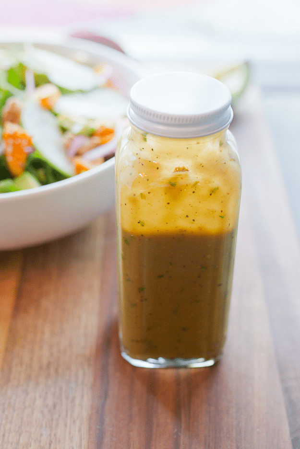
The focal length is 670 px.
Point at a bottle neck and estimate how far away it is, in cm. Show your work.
Position in the image: (180, 141)
Opposite edges: (131, 136), (227, 139)
Span in the image = sqrt((227 - 131)^2 + (139 - 136)^2) = 96 px
True span: about 4.1 cm
Depth = focal length * true span / span in the image = 670 * 4.1 / 96 = 28.6 cm
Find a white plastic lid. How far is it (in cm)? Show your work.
Position in the image: (180, 105)
Opposite edges: (129, 104), (231, 106)
Span in the image = sqrt((231 - 129)^2 + (106 - 104)^2) = 102 px
True span: about 4.3 cm
Depth = focal length * true span / span in the image = 670 * 4.3 / 102 = 28.2 cm
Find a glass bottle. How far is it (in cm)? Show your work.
Position in the image: (175, 221)
Opposite edges: (171, 364), (180, 72)
Span in the image = sqrt((180 - 171)^2 + (364 - 72)^2) = 292 px
True span: about 13.2 cm
Depth = focal length * true span / span in the image = 670 * 13.2 / 292 = 30.3 cm
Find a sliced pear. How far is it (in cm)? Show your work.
Position in the image: (60, 69)
Opposite edges: (21, 54), (98, 85)
Span in the image = sqrt((98 - 21)^2 + (85 - 54)^2) = 83 px
True span: about 5.5 cm
Depth = focal length * true span / span in the image = 670 * 5.5 / 83 = 44.4 cm
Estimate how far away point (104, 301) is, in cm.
37.7
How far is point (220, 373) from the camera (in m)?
0.346
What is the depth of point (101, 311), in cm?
37.2
